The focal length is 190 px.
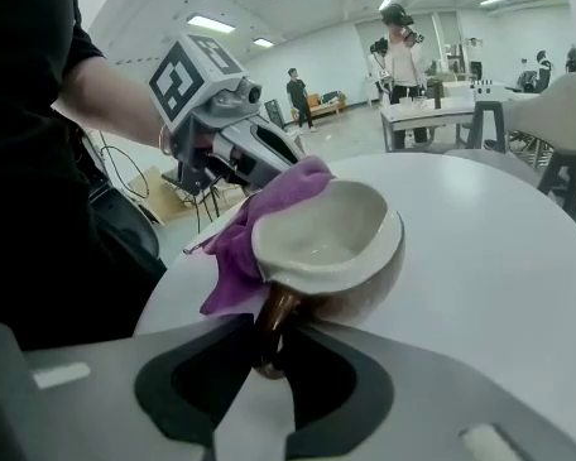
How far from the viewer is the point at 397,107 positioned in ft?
3.910

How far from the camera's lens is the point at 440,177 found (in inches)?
8.72

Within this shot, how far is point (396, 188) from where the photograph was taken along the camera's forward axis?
24.2cm

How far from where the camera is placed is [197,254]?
10.44 inches

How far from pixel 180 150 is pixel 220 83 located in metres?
0.080

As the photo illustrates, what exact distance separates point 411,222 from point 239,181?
0.653 feet

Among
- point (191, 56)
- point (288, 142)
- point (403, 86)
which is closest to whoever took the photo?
point (191, 56)

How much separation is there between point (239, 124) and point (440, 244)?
226 mm

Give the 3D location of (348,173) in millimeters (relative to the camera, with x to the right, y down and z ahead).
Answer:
(104, -96, 316)

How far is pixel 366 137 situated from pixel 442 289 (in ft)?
11.944

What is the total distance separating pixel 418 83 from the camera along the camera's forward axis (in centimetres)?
102.3

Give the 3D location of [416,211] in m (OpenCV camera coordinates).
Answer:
(0.146, -0.020, 0.199)

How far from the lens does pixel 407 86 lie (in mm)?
1043

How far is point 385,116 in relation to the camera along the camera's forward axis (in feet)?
3.784

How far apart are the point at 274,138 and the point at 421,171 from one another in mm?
216

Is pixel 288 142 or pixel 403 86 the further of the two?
pixel 403 86

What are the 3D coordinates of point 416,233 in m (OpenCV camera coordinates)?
(0.130, 0.003, 0.178)

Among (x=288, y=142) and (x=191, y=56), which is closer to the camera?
(x=191, y=56)

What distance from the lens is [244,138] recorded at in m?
0.168

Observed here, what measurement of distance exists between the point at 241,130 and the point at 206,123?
38mm

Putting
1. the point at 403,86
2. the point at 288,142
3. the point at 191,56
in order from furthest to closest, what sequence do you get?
1. the point at 403,86
2. the point at 288,142
3. the point at 191,56

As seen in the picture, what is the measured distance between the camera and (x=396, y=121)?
41.82 inches

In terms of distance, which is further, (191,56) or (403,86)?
(403,86)
